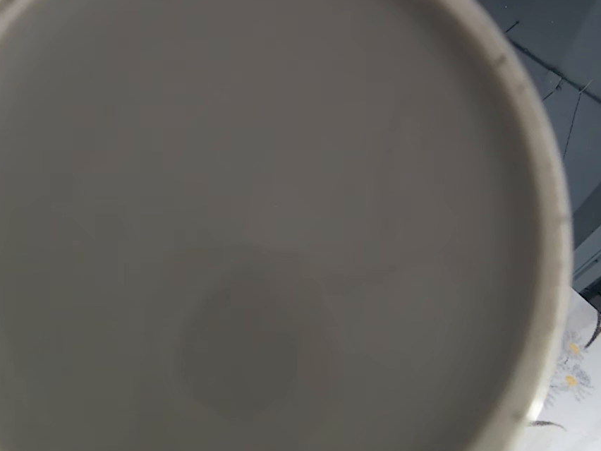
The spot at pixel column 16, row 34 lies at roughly 5 centimeters from the camera.
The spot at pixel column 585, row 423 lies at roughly 84 centimeters from the camera.
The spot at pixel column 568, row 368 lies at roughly 87 centimeters from the camera.
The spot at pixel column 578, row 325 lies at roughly 90 centimeters from the camera.
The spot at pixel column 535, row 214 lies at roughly 6 centimeters from the camera.
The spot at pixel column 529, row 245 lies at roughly 6 centimeters from the camera.
